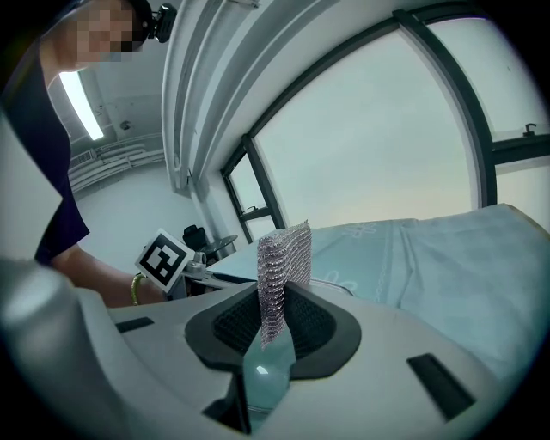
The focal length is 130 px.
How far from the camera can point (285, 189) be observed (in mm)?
1283

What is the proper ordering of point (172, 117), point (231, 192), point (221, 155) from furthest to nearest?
1. point (231, 192)
2. point (221, 155)
3. point (172, 117)

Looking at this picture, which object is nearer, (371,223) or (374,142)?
(371,223)

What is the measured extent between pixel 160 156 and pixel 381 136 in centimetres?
347.0

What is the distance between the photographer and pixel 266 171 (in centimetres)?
138.2

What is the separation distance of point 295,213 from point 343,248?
0.902m

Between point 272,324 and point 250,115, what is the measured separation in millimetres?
1407

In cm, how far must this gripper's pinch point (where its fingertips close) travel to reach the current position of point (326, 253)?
38.5

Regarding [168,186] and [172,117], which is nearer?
[172,117]

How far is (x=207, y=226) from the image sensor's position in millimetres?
2535

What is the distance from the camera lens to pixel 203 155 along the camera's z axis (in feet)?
5.708

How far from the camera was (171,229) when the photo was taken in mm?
2310

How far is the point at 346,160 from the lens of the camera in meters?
0.759

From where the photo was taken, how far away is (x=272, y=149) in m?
1.208

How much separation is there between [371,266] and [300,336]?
0.309m

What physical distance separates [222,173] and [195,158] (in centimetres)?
50.2

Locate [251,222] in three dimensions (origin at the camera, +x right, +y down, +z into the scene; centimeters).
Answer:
(-35.3, 6.3, 202.9)

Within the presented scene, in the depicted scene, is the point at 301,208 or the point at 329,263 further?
the point at 301,208

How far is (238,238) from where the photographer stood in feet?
7.072

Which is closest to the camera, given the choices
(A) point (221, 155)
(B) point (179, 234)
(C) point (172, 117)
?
(C) point (172, 117)

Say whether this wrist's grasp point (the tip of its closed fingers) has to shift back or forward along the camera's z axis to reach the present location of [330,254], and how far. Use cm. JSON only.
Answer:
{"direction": "forward", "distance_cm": 30.9}

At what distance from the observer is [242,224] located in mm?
2205

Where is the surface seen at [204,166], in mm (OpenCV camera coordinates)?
(-1148, -858, 1910)

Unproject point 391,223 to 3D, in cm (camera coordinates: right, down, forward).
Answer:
(47.1, 2.3, 41.3)

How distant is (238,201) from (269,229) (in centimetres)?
79.3

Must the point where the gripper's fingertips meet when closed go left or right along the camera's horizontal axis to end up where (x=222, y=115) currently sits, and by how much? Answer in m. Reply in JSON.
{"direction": "left", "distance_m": 0.512}

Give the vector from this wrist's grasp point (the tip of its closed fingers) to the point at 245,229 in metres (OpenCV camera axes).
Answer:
(-0.485, 0.136, 2.107)
